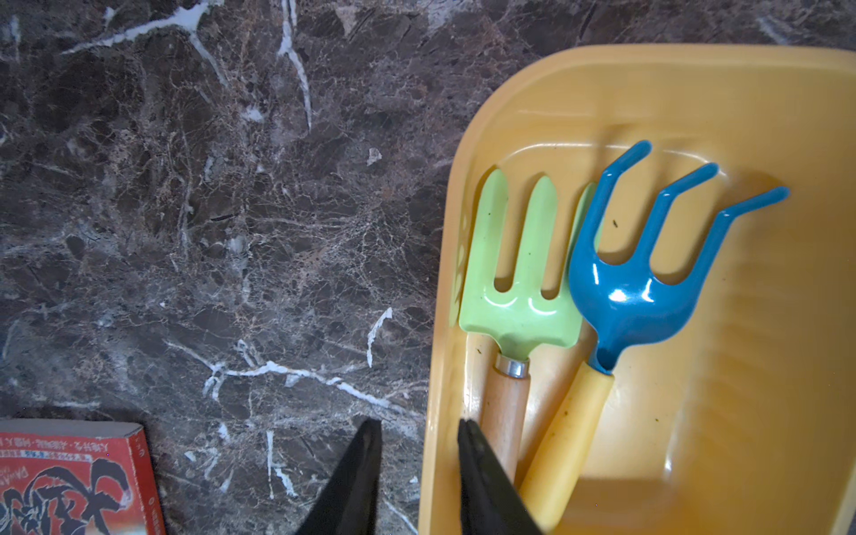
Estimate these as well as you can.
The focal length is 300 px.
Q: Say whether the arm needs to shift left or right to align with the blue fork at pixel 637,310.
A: right
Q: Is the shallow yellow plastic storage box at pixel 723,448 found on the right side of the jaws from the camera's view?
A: yes
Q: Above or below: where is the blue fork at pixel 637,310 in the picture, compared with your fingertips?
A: above
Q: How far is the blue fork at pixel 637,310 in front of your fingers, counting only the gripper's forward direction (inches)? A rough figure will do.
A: 3 in
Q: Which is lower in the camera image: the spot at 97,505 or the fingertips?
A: the spot at 97,505
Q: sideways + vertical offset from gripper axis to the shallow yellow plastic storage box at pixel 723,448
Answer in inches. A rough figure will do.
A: 6 in to the right, 3 in down
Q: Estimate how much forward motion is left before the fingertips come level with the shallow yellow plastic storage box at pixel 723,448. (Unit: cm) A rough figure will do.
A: 4 cm
